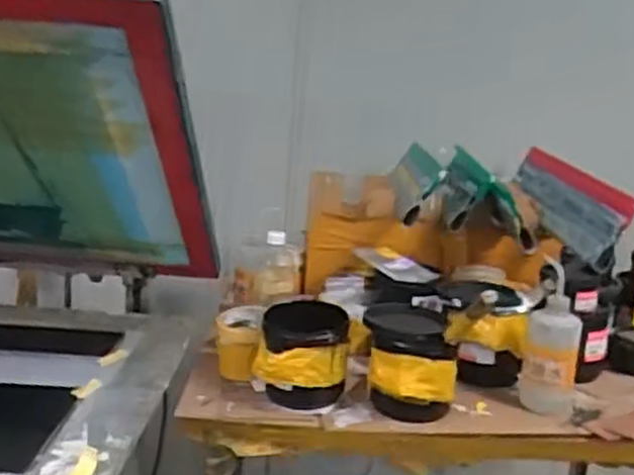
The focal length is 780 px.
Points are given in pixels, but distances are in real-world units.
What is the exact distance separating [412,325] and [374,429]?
153 mm

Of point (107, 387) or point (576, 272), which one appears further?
point (576, 272)

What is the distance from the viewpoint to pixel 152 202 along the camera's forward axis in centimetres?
121.7

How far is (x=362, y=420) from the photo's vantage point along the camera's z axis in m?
1.093

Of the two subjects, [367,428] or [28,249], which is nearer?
[367,428]

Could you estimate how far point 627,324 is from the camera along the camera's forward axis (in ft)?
4.714

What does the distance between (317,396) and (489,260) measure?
62.5 centimetres

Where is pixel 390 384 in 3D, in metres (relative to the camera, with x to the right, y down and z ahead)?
(0.100, 0.198, 1.055)

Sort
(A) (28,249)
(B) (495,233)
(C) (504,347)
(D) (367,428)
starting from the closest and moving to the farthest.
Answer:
(D) (367,428), (C) (504,347), (A) (28,249), (B) (495,233)

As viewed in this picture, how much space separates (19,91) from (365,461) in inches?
58.91

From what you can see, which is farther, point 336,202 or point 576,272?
point 336,202

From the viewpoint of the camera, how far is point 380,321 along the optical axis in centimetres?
112.0

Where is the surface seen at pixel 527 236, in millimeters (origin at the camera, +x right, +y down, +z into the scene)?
(391, -1, 1451)

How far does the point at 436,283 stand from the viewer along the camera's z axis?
4.494 ft

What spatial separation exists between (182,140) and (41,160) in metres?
0.195

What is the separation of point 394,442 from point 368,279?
0.394m

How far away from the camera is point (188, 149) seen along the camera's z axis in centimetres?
115.4

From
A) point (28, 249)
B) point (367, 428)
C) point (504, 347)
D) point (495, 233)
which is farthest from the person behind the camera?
point (495, 233)

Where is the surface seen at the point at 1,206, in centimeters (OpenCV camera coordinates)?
(-49.3, -4.8, 122.8)

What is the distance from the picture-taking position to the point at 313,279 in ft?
5.150

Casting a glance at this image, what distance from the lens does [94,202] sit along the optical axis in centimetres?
120.8

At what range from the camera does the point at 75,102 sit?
3.127 ft

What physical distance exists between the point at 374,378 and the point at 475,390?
0.258 m
